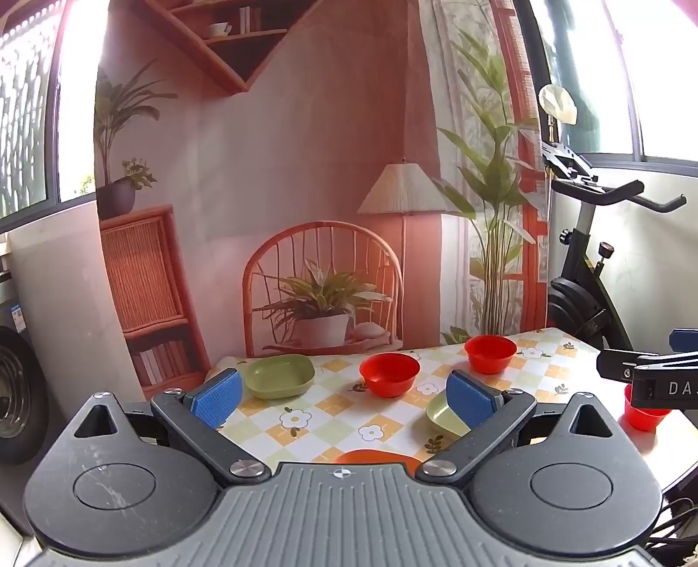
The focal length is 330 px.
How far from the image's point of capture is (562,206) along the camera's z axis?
1.16 m

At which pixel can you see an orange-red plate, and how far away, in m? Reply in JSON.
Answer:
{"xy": [371, 456], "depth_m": 0.423}

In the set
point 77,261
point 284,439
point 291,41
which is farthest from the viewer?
point 77,261

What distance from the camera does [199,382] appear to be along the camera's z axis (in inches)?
33.13

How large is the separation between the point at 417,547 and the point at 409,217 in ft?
2.67

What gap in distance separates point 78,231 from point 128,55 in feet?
2.29

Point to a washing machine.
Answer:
(18, 393)

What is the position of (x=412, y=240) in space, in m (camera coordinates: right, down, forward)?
(0.181, -0.139, 0.823)

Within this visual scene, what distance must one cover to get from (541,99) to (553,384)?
1290mm

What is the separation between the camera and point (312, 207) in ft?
2.44

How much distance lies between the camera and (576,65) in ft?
3.25

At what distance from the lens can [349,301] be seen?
0.86 metres

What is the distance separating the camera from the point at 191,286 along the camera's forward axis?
74.7 centimetres

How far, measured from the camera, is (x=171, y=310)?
0.76 metres

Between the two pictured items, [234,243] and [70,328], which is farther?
[70,328]

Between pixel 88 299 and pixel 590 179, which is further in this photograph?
pixel 88 299

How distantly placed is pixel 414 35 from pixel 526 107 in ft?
1.34

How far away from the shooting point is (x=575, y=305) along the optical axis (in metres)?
0.89

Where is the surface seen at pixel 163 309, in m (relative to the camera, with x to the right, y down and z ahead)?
(-0.458, 0.039, 0.746)
